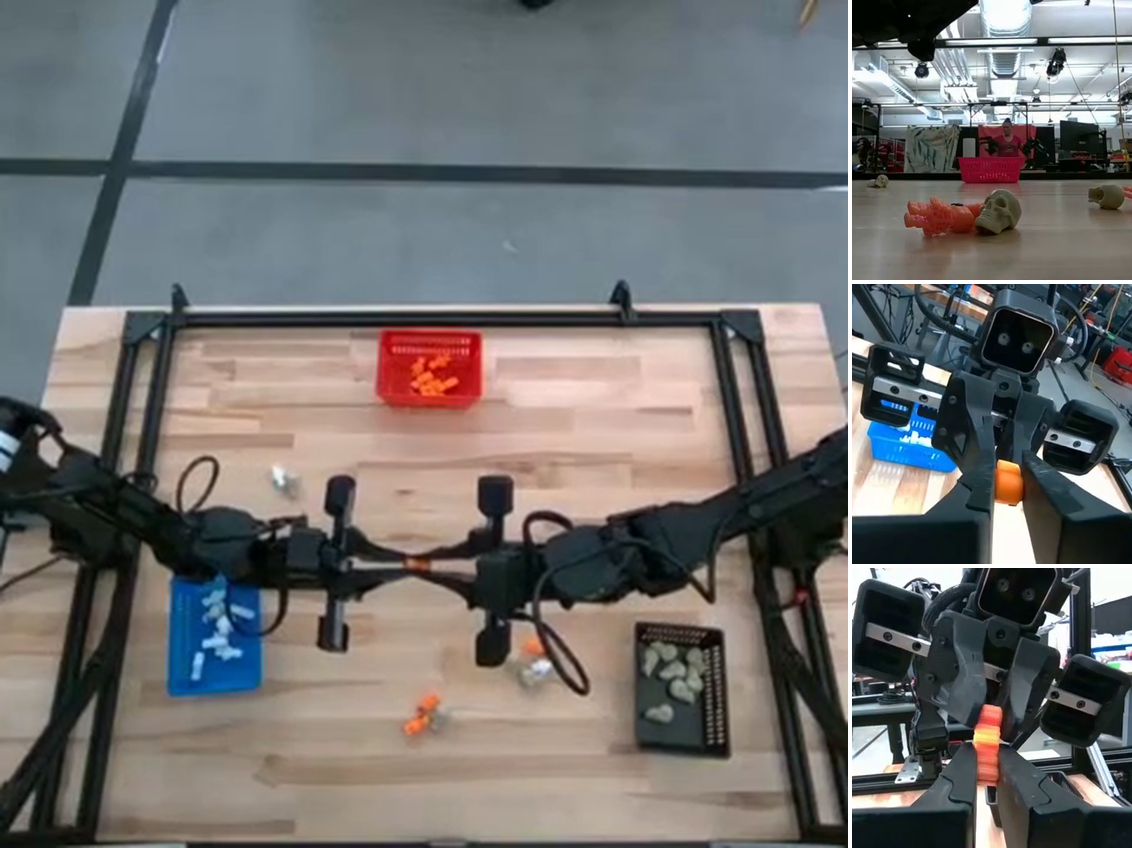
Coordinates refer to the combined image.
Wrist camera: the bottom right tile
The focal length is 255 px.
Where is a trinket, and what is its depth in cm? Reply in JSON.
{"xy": [986, 737], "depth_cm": 10.1}
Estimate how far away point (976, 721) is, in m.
0.105
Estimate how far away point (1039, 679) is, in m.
0.157
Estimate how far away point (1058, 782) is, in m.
0.494
